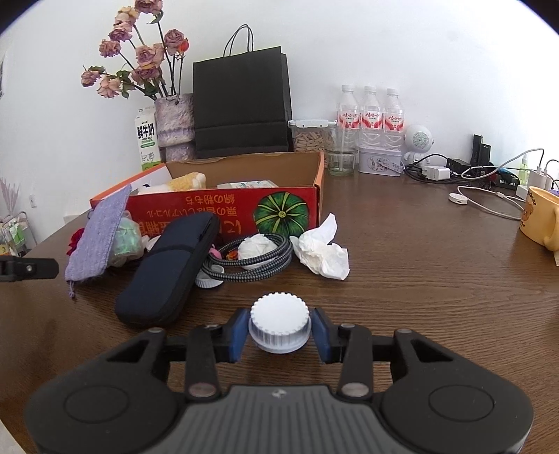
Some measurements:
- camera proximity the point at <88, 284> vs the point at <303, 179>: The point at <88, 284>
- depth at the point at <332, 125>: 0.573 meters
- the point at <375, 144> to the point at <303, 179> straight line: 0.291 meters
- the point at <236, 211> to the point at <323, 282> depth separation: 0.041 meters
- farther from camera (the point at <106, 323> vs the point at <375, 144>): The point at <375, 144>
